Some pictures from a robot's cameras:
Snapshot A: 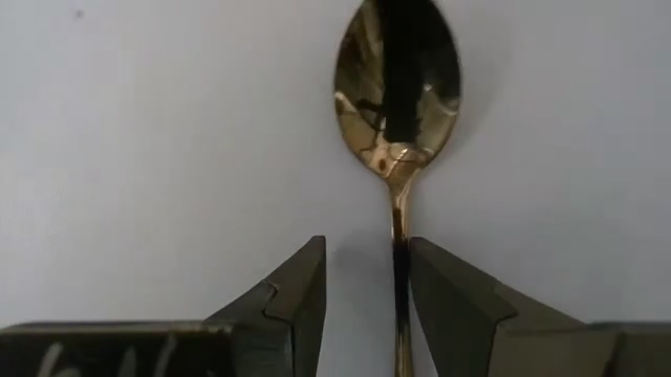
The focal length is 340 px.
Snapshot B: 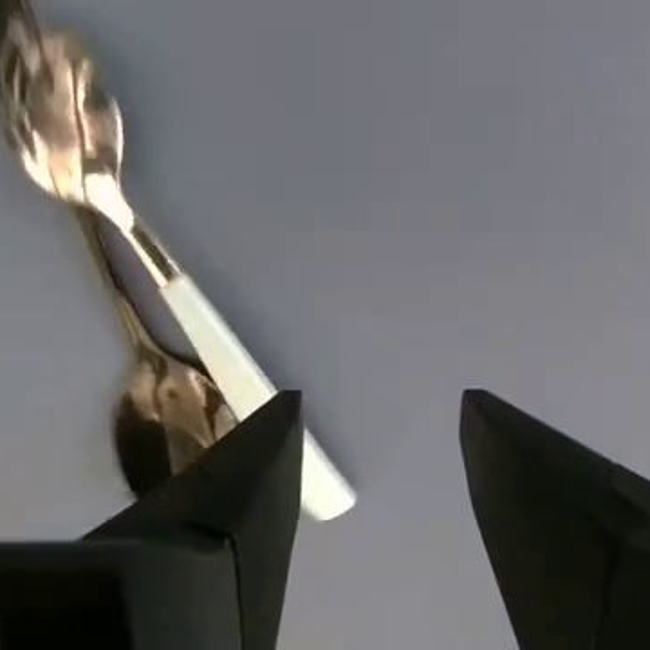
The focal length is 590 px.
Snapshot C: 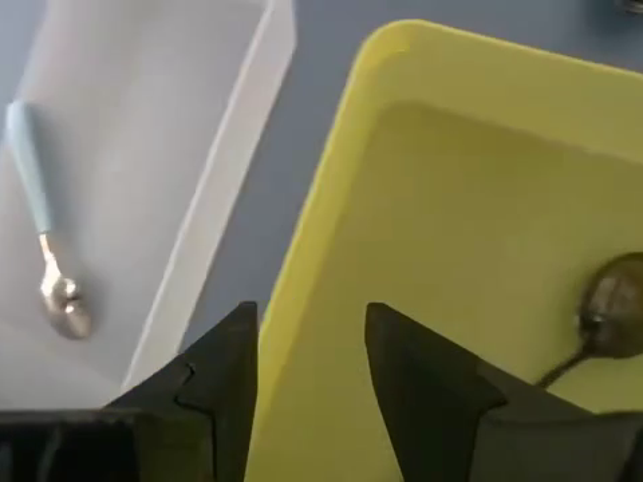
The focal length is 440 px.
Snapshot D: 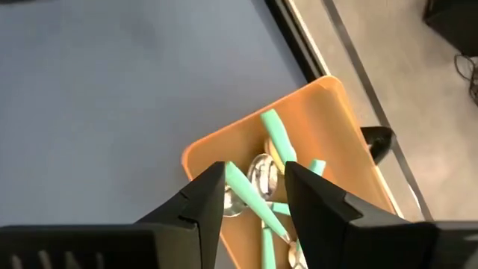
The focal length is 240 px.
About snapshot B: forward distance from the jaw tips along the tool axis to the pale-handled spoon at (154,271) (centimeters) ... 6
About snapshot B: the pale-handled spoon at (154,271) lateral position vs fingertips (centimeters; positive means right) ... -6
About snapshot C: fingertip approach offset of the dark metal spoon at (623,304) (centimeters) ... 8
